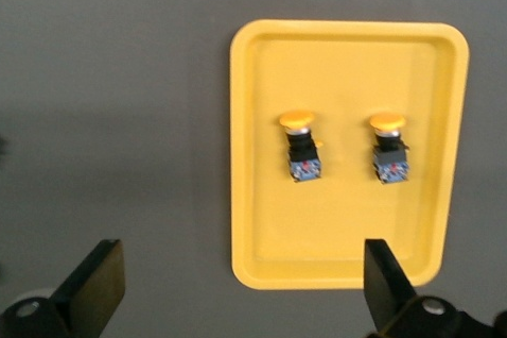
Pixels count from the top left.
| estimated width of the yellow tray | 26.4 cm |
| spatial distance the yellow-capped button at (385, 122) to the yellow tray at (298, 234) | 18.6 cm |
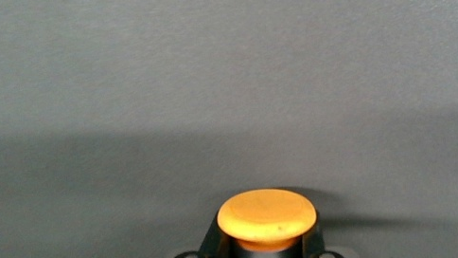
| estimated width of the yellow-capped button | 3.8 cm |
